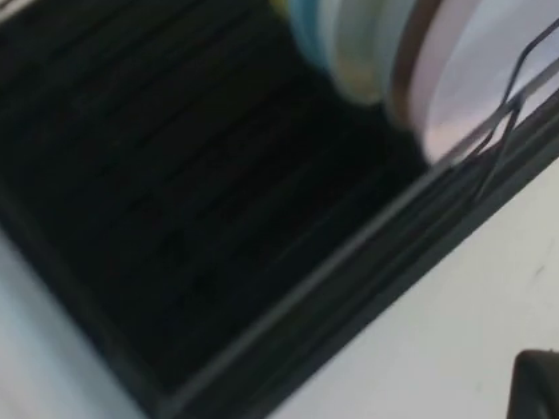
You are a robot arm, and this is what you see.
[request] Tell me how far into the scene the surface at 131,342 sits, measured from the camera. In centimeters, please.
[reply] About 41.3 centimeters.
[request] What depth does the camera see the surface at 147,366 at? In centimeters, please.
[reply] About 40.6 centimeters.
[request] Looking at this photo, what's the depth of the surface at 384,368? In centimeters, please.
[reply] About 42.4 centimeters.
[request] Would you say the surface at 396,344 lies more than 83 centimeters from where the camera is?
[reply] No.
